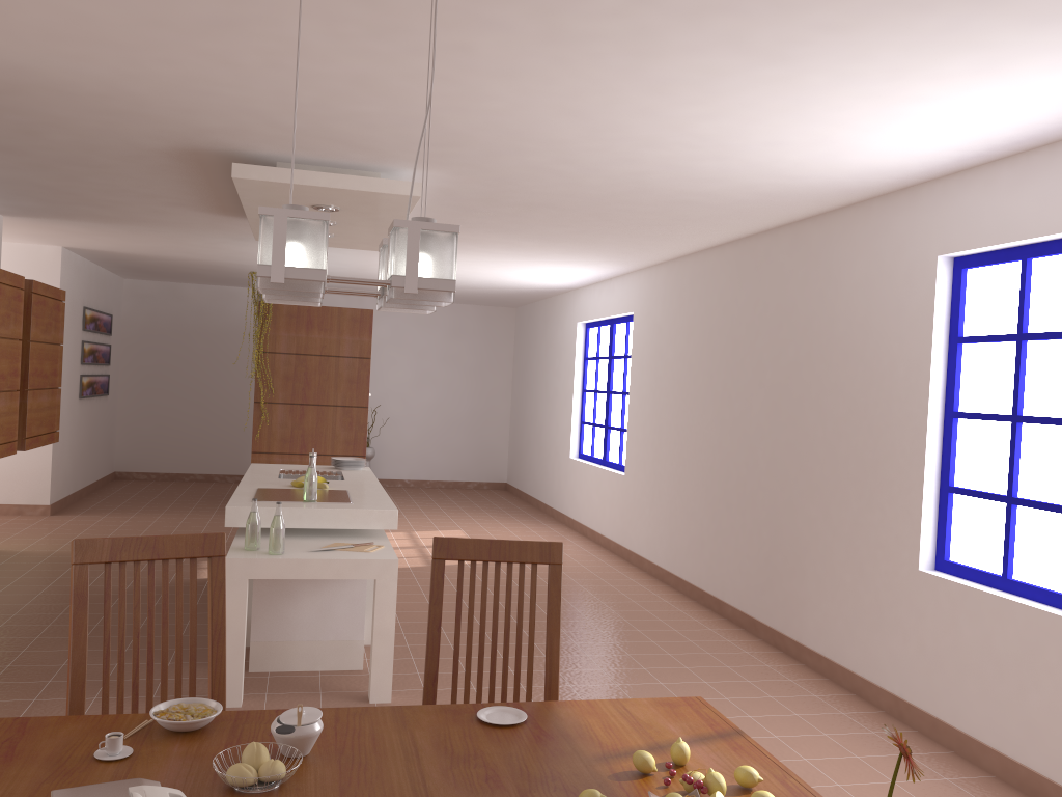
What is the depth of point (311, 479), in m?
4.671
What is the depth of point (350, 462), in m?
6.450
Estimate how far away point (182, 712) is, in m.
1.812
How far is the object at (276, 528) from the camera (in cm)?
408.5
